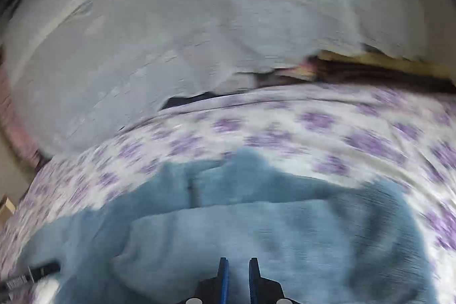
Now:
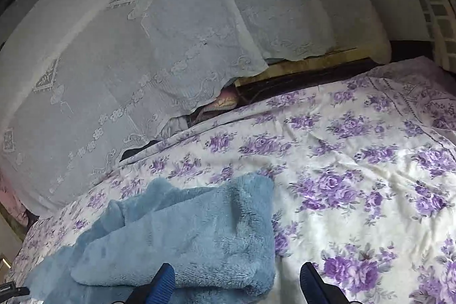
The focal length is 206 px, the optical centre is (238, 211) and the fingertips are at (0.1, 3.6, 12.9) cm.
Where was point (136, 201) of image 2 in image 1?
[218, 173]
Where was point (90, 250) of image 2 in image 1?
[143, 234]
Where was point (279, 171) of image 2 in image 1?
[408, 190]
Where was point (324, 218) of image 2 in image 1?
[452, 262]
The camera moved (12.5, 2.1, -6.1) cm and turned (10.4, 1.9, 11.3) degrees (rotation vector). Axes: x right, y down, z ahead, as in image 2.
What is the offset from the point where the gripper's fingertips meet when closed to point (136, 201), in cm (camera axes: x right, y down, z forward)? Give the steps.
In image 1: (218, 173)
Lens distortion: too large to triangulate
Depth by eye: about 29.2 cm
Right of the camera: about -16.0 cm
Down from the camera: about -1.6 cm
From the fingertips = (right, down, depth) - fingertips = (-16.0, -1.6, 29.2) - (0.1, 3.6, 12.9) = (-16.1, -5.2, 16.3) cm
Between the fingers? no
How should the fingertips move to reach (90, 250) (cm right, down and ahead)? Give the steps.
In image 1: (143, 234)
Lens distortion: too large to triangulate
Depth by eye: about 22.3 cm
Right of the camera: about -20.1 cm
Down from the camera: about 5.3 cm
From the fingertips = (right, down, depth) - fingertips = (-20.1, 5.3, 22.3) - (0.1, 3.6, 12.9) = (-20.2, 1.7, 9.4) cm
Between the fingers? no
